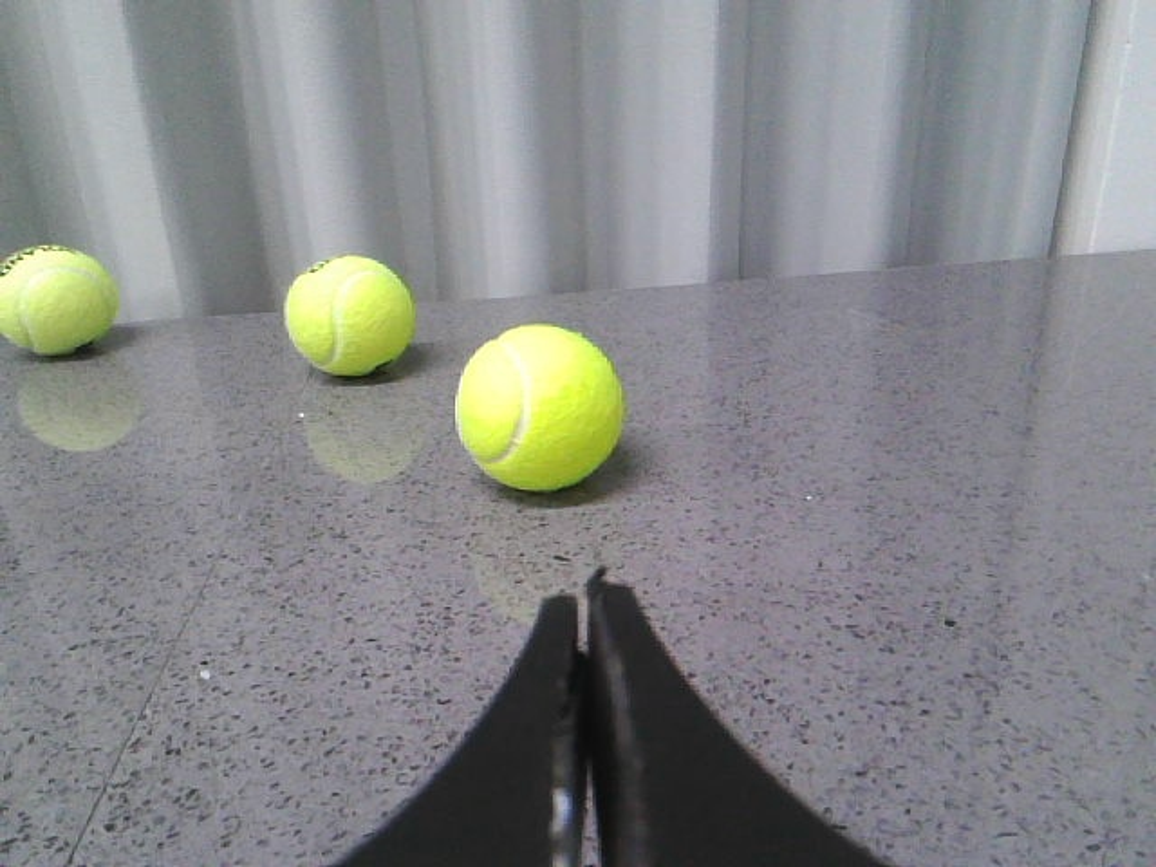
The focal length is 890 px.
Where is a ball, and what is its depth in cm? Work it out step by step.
Position in the image: (539, 407)
Edges: (456, 407), (624, 407)
Apparent size = 624 - 456 = 168 px
Actual size ≈ 6.5 cm
Distance from the camera = focal length × actual size / apparent size = 890 × 6.5 / 168 = 34.4 cm
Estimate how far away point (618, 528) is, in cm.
32.6
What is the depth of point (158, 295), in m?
0.62
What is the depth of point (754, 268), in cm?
68.2
